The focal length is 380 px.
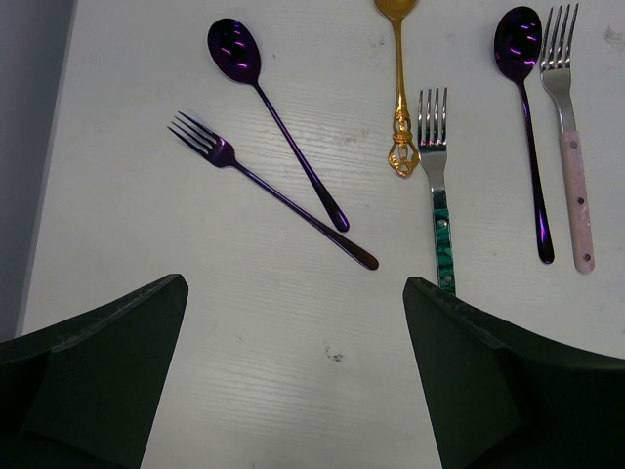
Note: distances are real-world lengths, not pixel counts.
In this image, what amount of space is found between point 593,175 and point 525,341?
0.31 m

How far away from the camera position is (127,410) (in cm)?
10.3

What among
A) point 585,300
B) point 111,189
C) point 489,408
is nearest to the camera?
point 489,408

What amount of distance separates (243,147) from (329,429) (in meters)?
0.25

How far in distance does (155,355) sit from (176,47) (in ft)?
1.04

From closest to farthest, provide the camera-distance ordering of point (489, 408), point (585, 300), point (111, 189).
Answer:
point (489, 408) → point (585, 300) → point (111, 189)

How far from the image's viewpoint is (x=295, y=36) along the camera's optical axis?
1.108 ft

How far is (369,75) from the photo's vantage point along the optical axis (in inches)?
13.04

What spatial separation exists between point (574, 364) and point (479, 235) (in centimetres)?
27.6

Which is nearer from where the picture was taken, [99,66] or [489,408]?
[489,408]

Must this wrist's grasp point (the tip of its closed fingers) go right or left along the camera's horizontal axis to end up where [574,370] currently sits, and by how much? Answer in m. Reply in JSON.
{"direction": "right", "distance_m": 0.045}

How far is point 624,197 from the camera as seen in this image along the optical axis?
12.22 inches

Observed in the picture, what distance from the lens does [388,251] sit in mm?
322

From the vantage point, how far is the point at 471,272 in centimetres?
31.6

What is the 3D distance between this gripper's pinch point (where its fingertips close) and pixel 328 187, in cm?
19.2

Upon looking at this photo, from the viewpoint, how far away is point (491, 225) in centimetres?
31.7

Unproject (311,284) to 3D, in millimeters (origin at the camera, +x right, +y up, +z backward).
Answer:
(2, -38, -326)

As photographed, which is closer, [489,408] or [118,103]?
[489,408]

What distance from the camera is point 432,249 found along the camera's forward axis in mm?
320

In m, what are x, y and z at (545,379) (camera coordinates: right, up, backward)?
(0.038, -0.023, -0.061)

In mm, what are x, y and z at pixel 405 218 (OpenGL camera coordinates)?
(82, 19, -323)

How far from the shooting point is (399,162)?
0.33 m

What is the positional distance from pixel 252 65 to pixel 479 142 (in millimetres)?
204

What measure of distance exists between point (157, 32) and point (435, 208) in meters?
0.30

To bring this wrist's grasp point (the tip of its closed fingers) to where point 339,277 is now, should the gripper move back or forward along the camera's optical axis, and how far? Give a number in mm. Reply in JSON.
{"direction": "forward", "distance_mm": 175}

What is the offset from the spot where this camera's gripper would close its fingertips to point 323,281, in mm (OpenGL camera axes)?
(18, -18, -176)

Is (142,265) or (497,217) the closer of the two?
(497,217)
